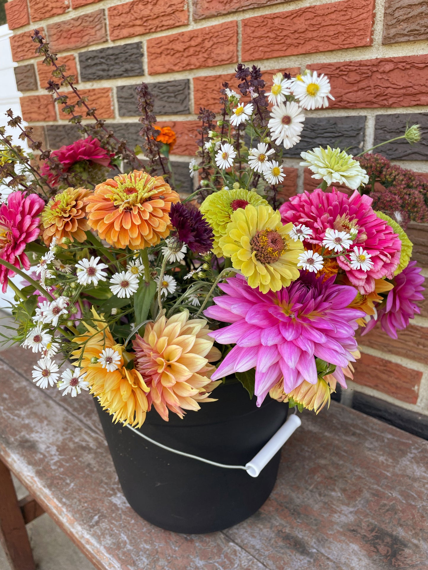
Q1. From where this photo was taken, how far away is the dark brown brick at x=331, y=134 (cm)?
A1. 84.7

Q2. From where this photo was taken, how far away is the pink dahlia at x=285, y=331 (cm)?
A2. 54.8

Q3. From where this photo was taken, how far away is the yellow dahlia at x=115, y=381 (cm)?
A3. 56.8

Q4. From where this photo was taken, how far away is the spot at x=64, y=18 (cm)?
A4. 116.8

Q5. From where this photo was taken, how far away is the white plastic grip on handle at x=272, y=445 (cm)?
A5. 70.9

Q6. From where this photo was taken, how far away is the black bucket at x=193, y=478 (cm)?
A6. 68.2

